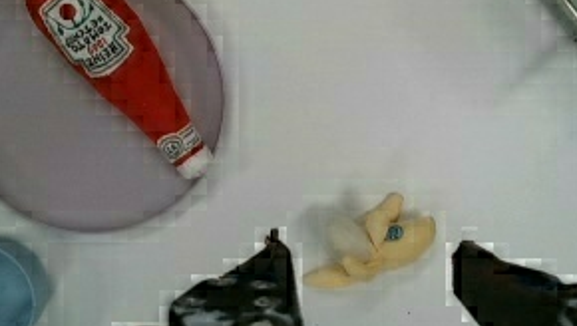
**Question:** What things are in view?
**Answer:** Ketchup, a plate, a toy banana, a blue round item, gripper fingers

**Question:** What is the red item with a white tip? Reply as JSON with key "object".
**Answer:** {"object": "ketchup"}

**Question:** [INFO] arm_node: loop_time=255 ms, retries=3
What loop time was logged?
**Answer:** 255 ms

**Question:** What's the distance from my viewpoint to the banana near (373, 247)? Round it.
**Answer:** 57cm.

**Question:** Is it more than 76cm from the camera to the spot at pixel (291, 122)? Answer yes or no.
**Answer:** No.

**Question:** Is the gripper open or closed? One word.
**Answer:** Open

